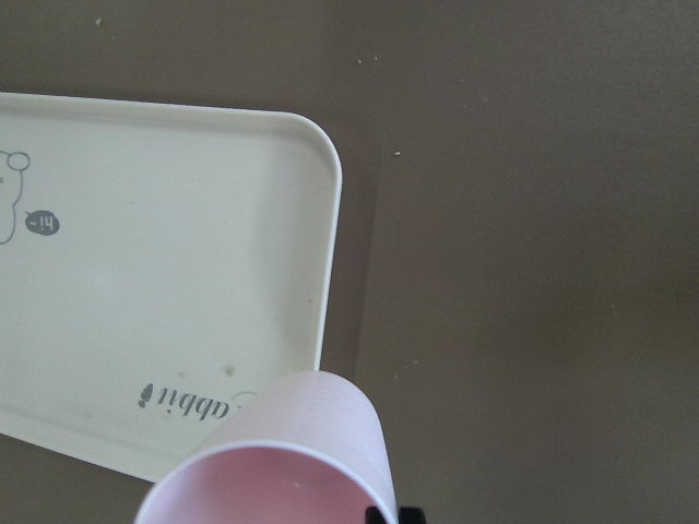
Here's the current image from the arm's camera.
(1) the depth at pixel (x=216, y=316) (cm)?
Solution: It's roughly 29.6 centimetres from the lens.
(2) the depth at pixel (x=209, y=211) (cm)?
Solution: Somewhere near 29.4 centimetres.
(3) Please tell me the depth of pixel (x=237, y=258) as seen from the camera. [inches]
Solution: About 11.4 inches.
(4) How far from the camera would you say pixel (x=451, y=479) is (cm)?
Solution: It's 26.3 centimetres away.
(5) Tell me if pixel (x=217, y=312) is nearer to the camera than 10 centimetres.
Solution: No
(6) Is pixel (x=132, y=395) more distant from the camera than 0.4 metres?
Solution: No
